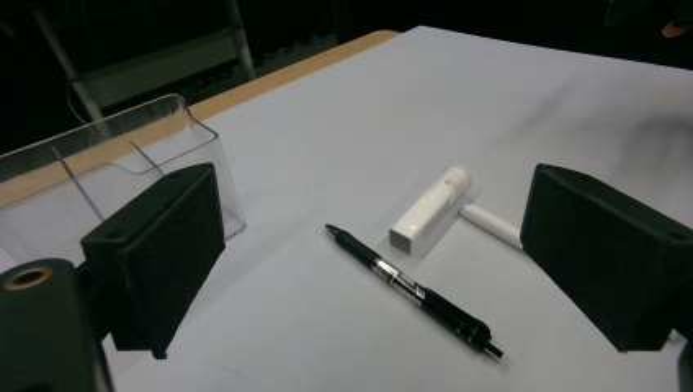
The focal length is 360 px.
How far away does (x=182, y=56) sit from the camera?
162.7 cm

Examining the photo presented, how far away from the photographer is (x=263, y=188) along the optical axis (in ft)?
1.087

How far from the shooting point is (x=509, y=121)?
0.393m

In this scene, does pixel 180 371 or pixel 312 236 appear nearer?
pixel 180 371

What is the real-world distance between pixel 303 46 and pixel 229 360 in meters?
2.706

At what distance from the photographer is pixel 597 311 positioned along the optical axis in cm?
7.5

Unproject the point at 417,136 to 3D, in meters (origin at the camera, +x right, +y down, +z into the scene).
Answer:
(0.077, -0.065, 0.383)

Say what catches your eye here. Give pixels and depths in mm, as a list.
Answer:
- tube [429,209]: 264 mm
- pen [417,291]: 226 mm
- organizer [98,178]: 195 mm

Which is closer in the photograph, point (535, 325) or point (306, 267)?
point (535, 325)

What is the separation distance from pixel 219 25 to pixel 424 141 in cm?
209.2

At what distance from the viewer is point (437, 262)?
9.91 inches

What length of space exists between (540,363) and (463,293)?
0.056m

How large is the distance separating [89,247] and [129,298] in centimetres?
1.1

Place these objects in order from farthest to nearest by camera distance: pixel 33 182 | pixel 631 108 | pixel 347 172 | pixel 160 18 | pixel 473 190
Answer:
pixel 160 18
pixel 631 108
pixel 347 172
pixel 473 190
pixel 33 182

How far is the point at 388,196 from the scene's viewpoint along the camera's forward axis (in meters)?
0.310

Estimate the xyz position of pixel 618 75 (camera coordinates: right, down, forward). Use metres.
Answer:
(0.354, -0.157, 0.458)

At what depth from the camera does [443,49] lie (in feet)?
1.900

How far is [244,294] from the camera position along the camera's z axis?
0.242 m
